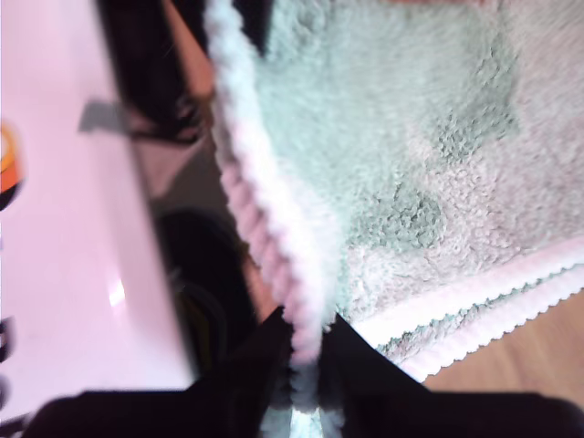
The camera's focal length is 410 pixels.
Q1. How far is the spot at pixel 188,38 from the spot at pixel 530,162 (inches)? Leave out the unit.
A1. 6.7

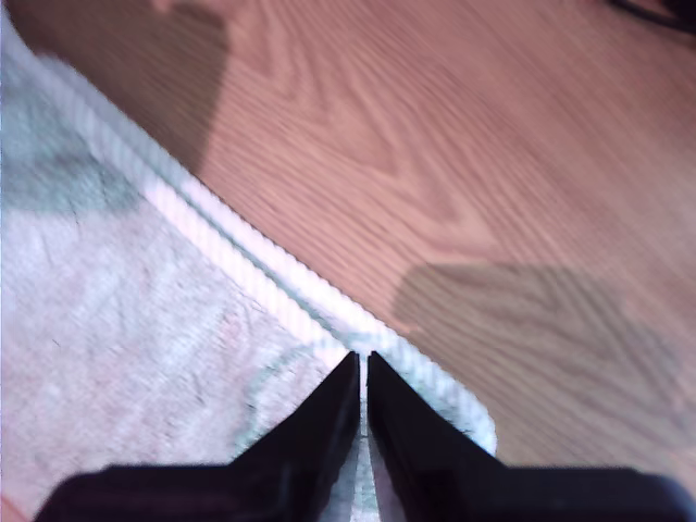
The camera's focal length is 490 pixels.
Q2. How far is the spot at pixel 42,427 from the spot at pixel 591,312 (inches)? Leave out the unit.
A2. 9.3

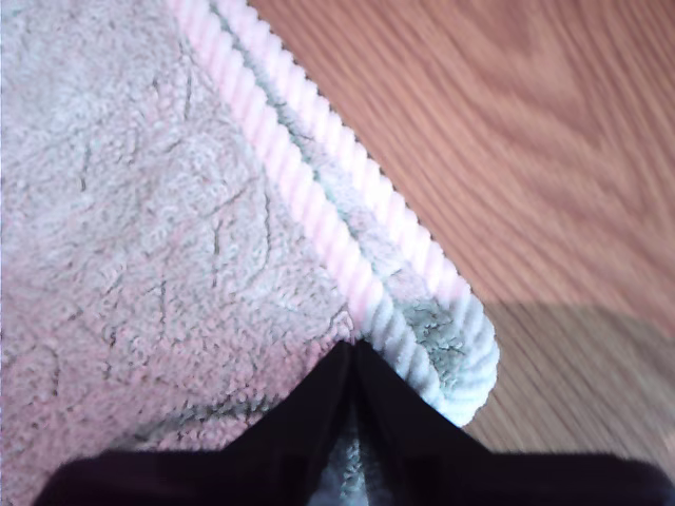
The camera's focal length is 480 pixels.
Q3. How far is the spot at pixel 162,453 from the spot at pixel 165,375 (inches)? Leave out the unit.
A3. 2.9

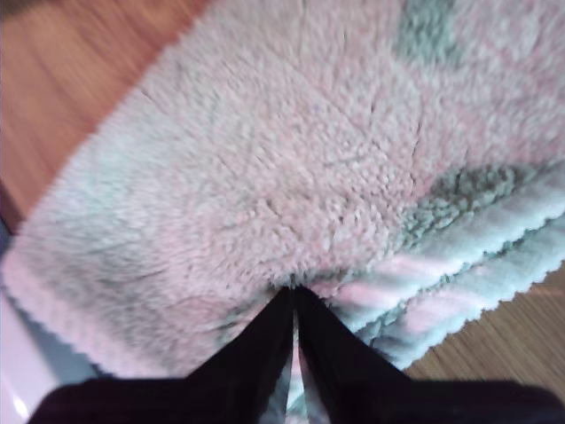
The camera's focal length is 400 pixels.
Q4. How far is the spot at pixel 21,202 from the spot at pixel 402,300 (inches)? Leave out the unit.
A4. 6.9

